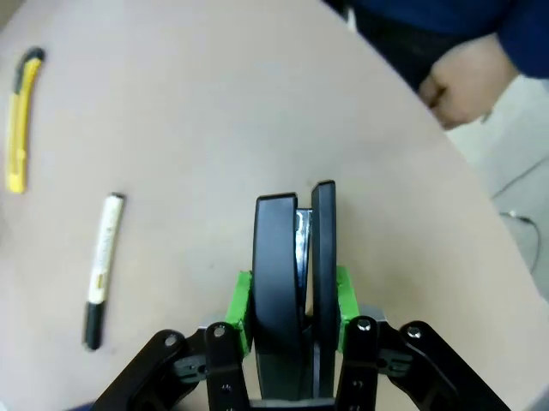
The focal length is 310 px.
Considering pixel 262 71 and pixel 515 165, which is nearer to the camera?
pixel 262 71

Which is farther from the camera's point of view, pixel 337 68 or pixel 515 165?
pixel 515 165

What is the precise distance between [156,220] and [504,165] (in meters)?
1.177

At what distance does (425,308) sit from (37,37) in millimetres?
434

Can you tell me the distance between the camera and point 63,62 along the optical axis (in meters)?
0.217

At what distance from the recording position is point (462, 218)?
18.7 centimetres

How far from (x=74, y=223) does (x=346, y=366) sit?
0.760 ft

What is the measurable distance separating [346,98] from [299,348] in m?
0.155

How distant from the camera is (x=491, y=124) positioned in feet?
3.005

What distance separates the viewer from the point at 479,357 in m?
0.186

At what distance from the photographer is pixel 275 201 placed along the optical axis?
0.458 ft

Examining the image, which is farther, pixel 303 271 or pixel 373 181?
pixel 373 181

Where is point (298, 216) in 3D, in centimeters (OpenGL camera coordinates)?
(1.1, -0.2, -13.7)

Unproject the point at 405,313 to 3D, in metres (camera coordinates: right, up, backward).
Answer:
(0.090, -0.070, -0.194)

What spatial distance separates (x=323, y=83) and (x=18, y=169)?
0.902ft

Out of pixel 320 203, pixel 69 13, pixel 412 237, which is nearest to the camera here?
pixel 320 203

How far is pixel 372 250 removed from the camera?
0.641 ft

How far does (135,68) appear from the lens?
0.209 metres

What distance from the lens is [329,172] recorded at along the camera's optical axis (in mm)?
196

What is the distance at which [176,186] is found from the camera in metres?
0.208

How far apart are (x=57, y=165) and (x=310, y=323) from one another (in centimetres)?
23.5

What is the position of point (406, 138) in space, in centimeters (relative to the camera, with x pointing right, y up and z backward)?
(8.7, 4.9, -19.0)

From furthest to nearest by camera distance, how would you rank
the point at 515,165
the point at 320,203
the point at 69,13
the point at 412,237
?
the point at 515,165
the point at 69,13
the point at 412,237
the point at 320,203
